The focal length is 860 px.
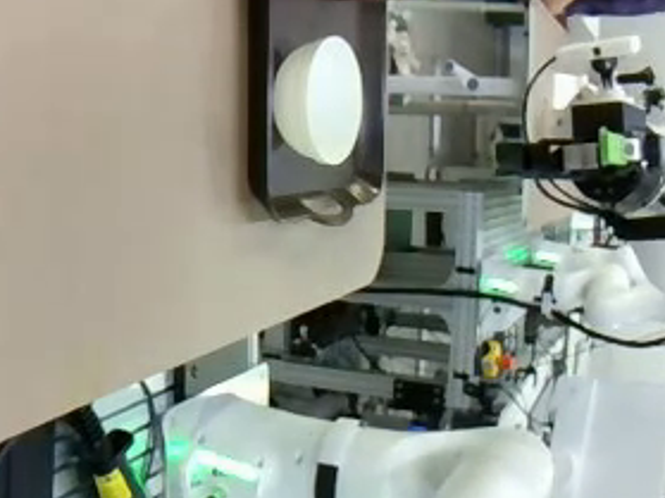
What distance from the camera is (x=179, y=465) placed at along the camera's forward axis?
33.86 inches

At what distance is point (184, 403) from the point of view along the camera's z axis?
2.932 ft

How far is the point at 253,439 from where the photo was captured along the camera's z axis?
899 millimetres

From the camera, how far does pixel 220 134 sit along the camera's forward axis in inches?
30.52

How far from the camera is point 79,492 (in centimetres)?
74.1

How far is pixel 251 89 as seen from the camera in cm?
79.1

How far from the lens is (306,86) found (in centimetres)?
75.7
